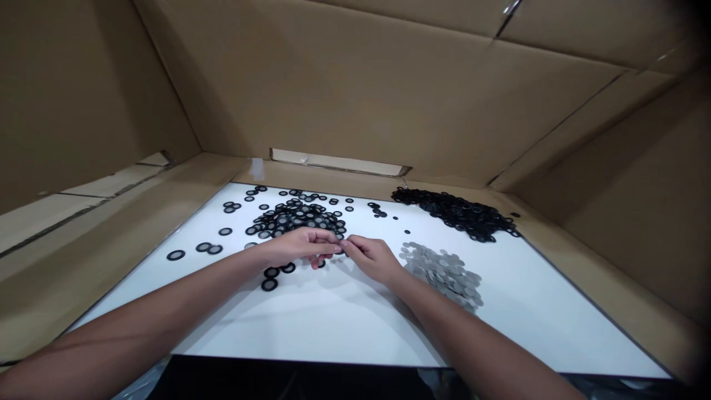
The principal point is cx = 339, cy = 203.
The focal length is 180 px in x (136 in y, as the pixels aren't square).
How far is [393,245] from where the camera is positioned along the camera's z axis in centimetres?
38.9

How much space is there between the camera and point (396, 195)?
0.554 m

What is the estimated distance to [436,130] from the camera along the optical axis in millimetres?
537

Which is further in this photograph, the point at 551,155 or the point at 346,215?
the point at 551,155

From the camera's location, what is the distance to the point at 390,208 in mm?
497

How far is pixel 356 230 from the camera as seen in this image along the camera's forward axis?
0.408 m

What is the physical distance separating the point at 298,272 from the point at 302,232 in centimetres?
10.2

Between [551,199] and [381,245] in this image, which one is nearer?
[381,245]

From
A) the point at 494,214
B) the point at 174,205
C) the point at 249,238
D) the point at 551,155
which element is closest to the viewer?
the point at 249,238

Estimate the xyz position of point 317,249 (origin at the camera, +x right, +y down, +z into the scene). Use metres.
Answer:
(-0.033, 0.090, 0.260)

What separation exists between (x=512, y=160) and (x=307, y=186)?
0.698 metres

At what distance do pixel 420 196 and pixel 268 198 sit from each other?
0.447 m

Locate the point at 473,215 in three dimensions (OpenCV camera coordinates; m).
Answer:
(0.368, 0.045, 0.480)

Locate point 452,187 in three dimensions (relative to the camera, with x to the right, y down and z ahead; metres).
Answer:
(0.422, -0.082, 0.658)

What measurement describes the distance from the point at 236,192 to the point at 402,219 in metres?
0.454

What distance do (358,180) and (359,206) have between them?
6.49 inches

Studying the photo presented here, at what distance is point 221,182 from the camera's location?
19.00 inches

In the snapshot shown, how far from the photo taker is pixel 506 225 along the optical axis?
50.4cm

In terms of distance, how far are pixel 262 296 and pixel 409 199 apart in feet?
1.585

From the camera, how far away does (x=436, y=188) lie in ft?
2.076

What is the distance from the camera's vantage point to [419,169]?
621 mm

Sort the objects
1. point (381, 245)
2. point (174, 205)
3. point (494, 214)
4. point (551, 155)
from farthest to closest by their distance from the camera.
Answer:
point (551, 155)
point (494, 214)
point (174, 205)
point (381, 245)
